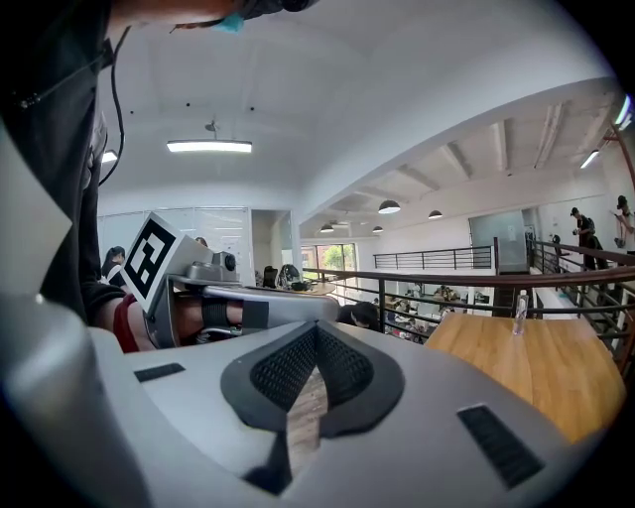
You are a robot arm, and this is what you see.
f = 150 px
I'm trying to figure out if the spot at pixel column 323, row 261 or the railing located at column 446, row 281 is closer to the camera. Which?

railing located at column 446, row 281

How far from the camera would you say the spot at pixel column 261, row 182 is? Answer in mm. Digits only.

2686

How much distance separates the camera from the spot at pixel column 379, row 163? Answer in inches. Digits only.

51.0

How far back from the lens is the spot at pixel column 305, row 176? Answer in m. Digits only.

2.801

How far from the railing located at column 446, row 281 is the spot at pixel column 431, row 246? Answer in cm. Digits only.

509.2

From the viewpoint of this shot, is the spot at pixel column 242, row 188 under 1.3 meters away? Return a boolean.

false

